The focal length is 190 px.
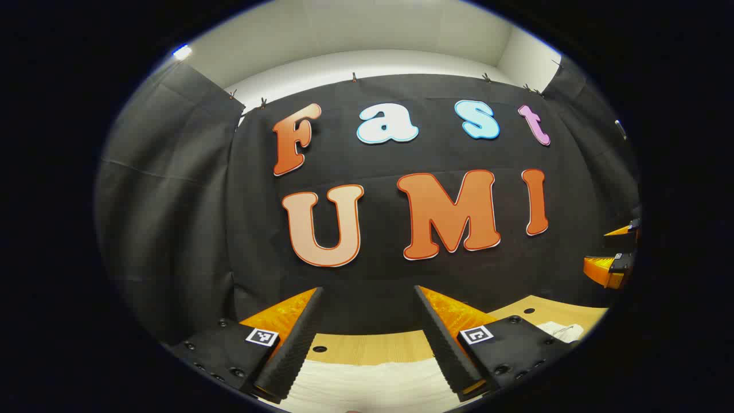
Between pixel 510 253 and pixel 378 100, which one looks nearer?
pixel 510 253

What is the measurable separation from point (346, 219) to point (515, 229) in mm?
592

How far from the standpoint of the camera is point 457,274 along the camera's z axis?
0.534 meters

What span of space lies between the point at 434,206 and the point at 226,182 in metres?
0.921

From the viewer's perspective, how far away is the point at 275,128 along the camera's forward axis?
29.12 inches

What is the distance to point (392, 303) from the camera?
559 mm

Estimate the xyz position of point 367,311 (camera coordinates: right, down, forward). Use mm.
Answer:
(5, 408, 552)

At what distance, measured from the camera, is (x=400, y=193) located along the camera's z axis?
0.583 metres

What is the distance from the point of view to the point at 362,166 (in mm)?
611

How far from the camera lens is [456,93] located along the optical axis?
2.069 ft

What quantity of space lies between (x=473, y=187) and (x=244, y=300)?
103.6cm

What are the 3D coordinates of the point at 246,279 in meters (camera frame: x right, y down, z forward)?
(-0.498, 0.332, 0.594)

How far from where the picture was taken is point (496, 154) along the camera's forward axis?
0.554 m

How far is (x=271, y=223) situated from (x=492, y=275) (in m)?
0.851

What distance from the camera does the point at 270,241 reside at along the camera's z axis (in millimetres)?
632

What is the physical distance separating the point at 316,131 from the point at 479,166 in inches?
26.03

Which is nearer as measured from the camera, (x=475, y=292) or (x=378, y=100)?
(x=475, y=292)

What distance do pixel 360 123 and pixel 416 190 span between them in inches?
15.28

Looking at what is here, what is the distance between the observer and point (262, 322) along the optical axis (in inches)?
2.98

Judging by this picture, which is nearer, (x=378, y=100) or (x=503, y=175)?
(x=503, y=175)

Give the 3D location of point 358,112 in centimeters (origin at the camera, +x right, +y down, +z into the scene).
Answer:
(-3.5, -47.2, 68.8)
